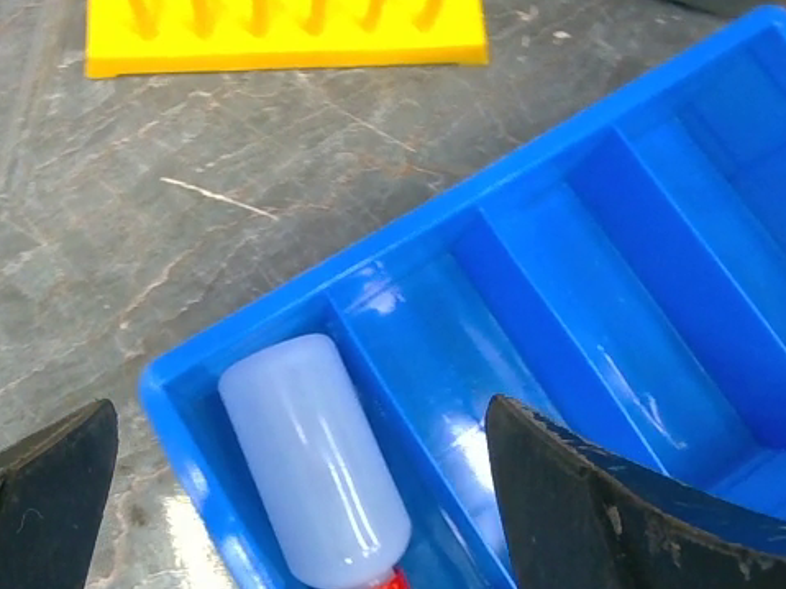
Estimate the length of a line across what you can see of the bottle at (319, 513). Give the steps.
Actual size ≈ 5.7 cm
Endpoints: (274, 532), (394, 484)
Size in pixels = sqrt((394 - 274)^2 + (532 - 484)^2) = 129 px
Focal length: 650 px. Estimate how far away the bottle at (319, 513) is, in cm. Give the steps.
Distance from the camera = focal length * actual size / size in pixels = 650 * 5.7 / 129 = 28.7 cm
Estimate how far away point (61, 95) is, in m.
0.372
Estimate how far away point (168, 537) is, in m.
0.324
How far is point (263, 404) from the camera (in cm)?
28.1
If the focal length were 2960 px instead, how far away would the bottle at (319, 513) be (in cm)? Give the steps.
Distance from the camera = focal length * actual size / size in pixels = 2960 * 5.7 / 129 = 130.8 cm
